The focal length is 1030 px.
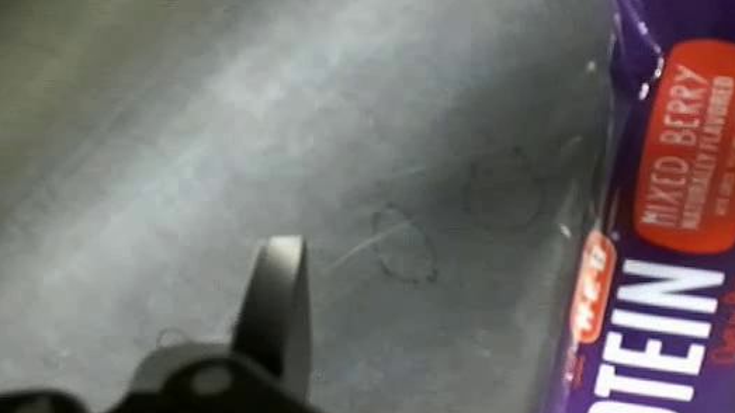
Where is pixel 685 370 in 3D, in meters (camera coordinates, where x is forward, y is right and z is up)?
(0.185, 0.057, -0.029)

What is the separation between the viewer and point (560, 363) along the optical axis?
199mm

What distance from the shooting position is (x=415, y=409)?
0.722 feet

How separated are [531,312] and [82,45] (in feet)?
0.33

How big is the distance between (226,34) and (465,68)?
44mm

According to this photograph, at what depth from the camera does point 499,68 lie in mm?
183

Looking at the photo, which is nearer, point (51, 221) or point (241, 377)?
point (241, 377)

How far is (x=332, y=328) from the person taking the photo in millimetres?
213

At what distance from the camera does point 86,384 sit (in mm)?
226

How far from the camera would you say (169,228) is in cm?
20.7

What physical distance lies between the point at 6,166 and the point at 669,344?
130mm

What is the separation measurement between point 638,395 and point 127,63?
11.2cm

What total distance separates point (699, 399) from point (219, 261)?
0.10 metres

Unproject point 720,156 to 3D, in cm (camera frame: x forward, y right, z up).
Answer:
(16.6, 5.8, 0.8)

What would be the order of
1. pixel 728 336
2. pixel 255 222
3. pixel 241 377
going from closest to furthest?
pixel 241 377
pixel 728 336
pixel 255 222

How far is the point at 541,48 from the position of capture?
7.10 inches

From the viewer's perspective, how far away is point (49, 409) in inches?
4.31

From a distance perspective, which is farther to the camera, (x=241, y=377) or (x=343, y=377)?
(x=343, y=377)

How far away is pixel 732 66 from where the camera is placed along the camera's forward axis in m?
0.16

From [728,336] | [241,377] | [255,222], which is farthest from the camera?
[255,222]

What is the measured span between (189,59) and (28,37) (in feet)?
0.10

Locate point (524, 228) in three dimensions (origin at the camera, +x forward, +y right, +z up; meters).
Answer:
(0.197, 0.030, -0.004)

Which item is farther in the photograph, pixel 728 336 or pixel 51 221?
pixel 51 221
